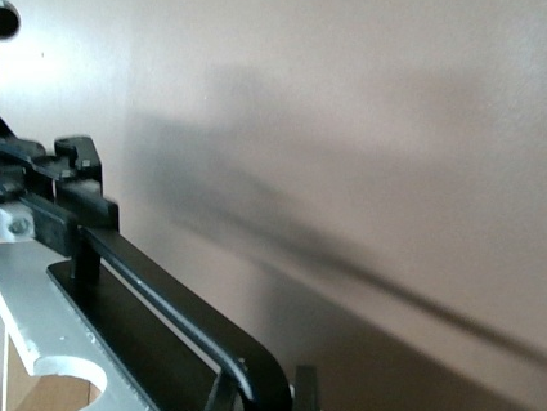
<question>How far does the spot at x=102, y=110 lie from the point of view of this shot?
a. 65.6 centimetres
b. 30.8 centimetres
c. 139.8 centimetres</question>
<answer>a</answer>
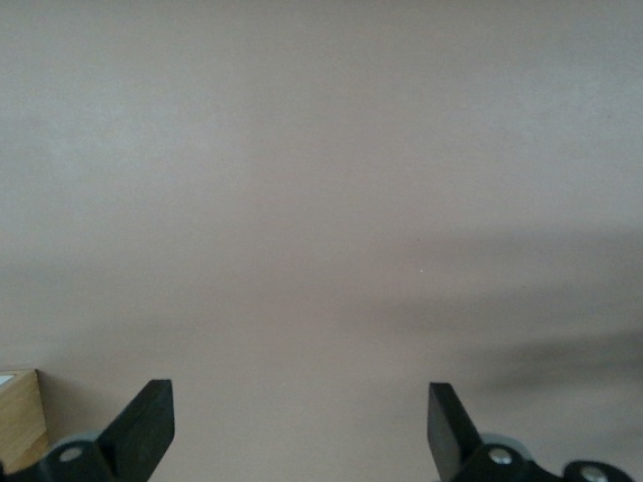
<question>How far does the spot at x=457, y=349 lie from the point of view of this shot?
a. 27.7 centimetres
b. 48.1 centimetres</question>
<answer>b</answer>
